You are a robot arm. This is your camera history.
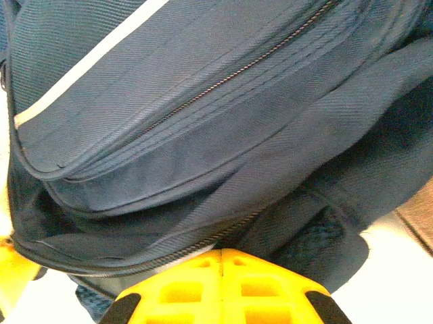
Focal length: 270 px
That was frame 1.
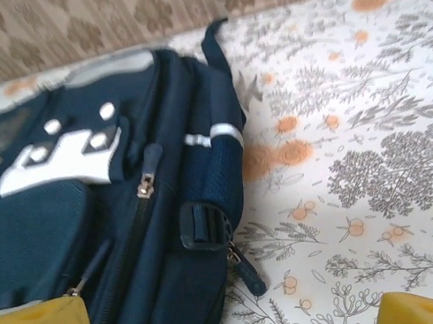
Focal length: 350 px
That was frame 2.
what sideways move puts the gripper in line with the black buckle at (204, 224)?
left: 1.6 centimeters

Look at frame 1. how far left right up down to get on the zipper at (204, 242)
left: 0.6 centimeters; up: 0.7 centimeters

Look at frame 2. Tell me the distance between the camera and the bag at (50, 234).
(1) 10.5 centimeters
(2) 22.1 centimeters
(2) 22.1 centimeters

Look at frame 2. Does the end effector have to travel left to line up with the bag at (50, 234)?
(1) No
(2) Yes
(2) Yes

